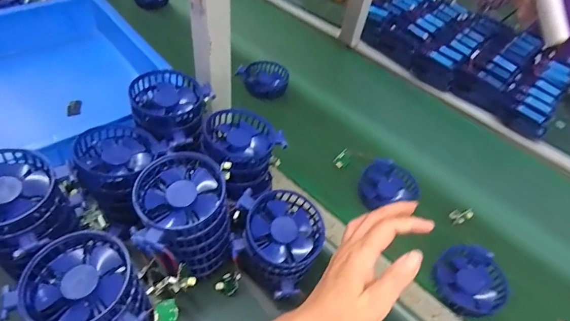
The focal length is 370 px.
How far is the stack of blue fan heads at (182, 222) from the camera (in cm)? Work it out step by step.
Opposite edges: (195, 152), (195, 276)
True size ≈ 14.4 cm
Size in the image = 276 − 152 = 124 px
Distance = focal length × true size ÷ size in the image = 370 × 14.4 ÷ 124 = 43.0 cm
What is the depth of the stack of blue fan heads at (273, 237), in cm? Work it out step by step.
Opposite edges: (279, 190), (279, 300)
True size ≈ 13.5 cm
Size in the image = 300 − 190 = 110 px
Distance = focal length × true size ÷ size in the image = 370 × 13.5 ÷ 110 = 45.4 cm
